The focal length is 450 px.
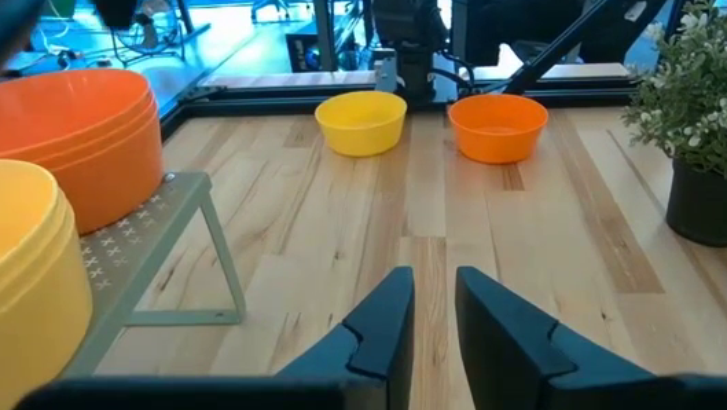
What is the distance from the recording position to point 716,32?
313 mm

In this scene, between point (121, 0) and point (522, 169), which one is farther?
point (522, 169)

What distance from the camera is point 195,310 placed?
0.384 m

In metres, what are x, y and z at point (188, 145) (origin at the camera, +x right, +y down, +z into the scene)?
(-0.246, -0.084, 0.650)

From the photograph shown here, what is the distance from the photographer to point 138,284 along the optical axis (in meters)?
0.222

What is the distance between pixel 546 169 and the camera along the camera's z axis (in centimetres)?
50.6

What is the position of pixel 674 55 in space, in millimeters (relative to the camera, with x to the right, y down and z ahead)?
(260, -125, 353)

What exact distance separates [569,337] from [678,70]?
1.159ft

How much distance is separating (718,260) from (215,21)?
4157 millimetres

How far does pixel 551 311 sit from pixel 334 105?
0.402 metres

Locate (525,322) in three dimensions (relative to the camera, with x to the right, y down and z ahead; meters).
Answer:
(0.027, 0.020, 0.073)

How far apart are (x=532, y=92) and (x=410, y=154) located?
23.5 cm

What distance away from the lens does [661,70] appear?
0.332 metres

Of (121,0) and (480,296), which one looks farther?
(121,0)

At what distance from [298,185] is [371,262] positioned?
16.7 cm

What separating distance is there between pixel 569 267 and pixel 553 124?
286 mm

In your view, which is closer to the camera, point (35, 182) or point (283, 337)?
point (35, 182)

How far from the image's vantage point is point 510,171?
51.1 centimetres

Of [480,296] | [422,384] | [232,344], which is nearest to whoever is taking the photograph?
[480,296]

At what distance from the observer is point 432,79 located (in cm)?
66.6

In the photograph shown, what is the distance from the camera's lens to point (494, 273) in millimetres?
380

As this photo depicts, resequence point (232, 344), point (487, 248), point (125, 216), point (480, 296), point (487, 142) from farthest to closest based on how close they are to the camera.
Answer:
point (487, 142) > point (487, 248) > point (232, 344) > point (125, 216) > point (480, 296)

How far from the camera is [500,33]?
6.616 ft
